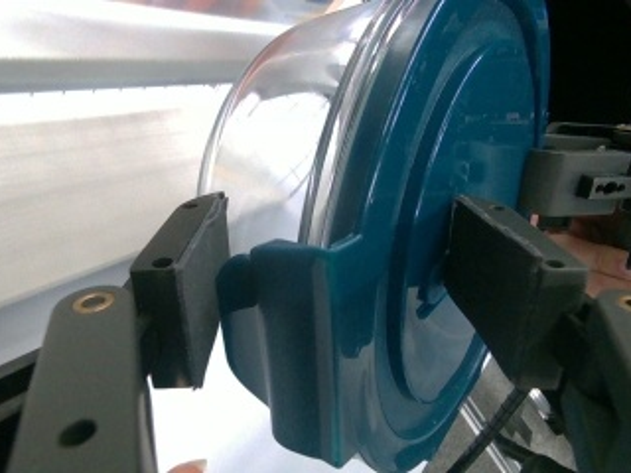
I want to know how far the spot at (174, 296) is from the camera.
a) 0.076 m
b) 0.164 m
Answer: a
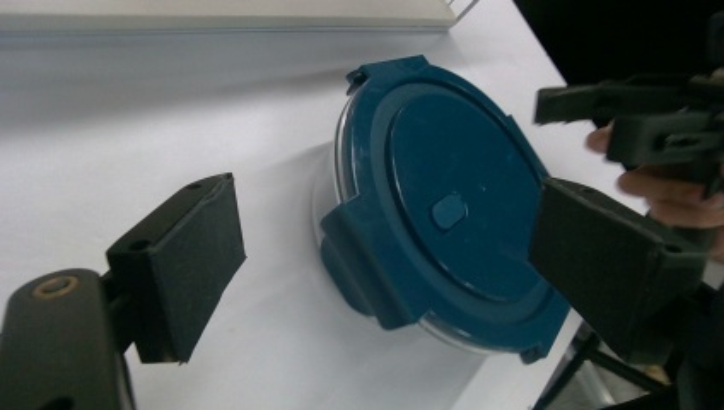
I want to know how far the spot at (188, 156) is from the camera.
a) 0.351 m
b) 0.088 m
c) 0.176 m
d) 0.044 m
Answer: c
